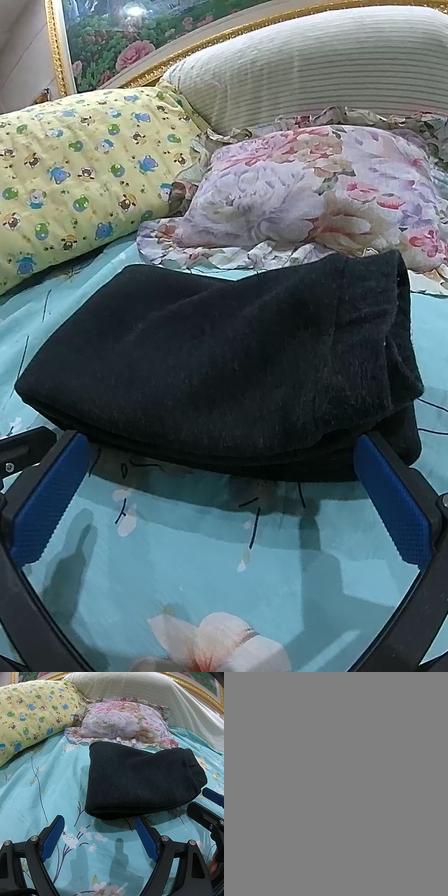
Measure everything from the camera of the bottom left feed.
Question: checking depth order, the floral pillow at (124, 722) or the yellow cartoon-print pillow at (21, 720) nearer the camera? Reply in plain English.
Answer: Checking the floral pillow at (124, 722) against the yellow cartoon-print pillow at (21, 720), the one with less depth is the yellow cartoon-print pillow.

Question: checking depth order, the turquoise floral bedsheet at (24, 792) or the point at (24, 717) nearer the camera? Reply in plain English.
Answer: Checking the turquoise floral bedsheet at (24, 792) against the point at (24, 717), the one with less depth is the turquoise floral bedsheet at (24, 792).

Question: checking depth order, the point at (84, 857) or the point at (117, 719) nearer the camera? Reply in plain English.
Answer: Checking the point at (84, 857) against the point at (117, 719), the one with less depth is the point at (84, 857).

Question: checking depth order, the point at (183, 807) or the point at (131, 717) nearer the camera? Reply in plain English.
Answer: Checking the point at (183, 807) against the point at (131, 717), the one with less depth is the point at (183, 807).

